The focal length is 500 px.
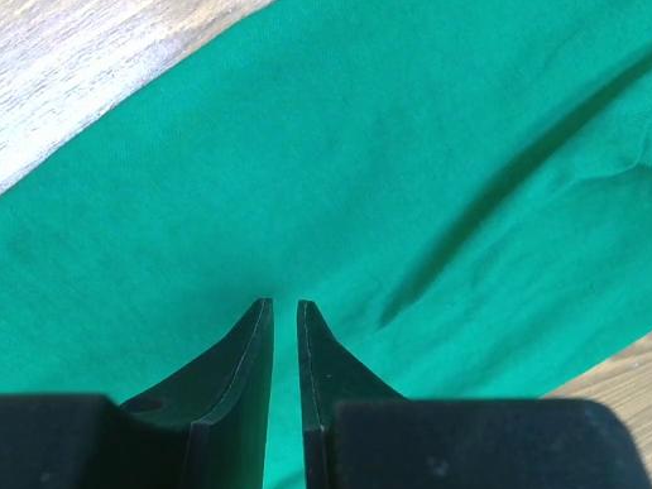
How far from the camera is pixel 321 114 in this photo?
15.9 cm

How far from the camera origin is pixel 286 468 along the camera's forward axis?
0.214 m

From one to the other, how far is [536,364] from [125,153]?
0.187 m

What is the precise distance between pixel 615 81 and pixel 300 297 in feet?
0.442

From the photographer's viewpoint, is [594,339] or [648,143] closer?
[648,143]

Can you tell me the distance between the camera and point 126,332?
0.174m

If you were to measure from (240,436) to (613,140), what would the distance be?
0.171m

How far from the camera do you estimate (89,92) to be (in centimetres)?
14.3

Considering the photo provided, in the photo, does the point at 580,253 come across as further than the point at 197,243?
Yes

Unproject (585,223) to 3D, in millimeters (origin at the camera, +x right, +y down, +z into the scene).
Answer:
(101, -8, 196)

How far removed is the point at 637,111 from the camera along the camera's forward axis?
0.181m

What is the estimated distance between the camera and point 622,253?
0.675 feet

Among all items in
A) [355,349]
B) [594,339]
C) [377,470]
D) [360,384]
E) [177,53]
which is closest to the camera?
[377,470]

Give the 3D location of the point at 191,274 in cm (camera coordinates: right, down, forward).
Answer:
(-4.7, 1.1, 17.1)

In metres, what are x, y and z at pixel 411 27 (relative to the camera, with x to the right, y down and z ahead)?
(0.026, -0.067, 0.153)

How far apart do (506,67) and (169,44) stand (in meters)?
0.107

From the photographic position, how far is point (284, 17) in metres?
0.145

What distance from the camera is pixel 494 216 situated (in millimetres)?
186

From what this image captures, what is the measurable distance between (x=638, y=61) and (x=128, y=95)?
6.72 inches

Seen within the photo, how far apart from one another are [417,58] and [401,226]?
5.7 cm

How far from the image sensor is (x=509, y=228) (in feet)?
0.622

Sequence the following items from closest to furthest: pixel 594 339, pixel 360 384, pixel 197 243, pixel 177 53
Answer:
pixel 360 384
pixel 177 53
pixel 197 243
pixel 594 339

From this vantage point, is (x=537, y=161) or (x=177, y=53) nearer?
(x=177, y=53)
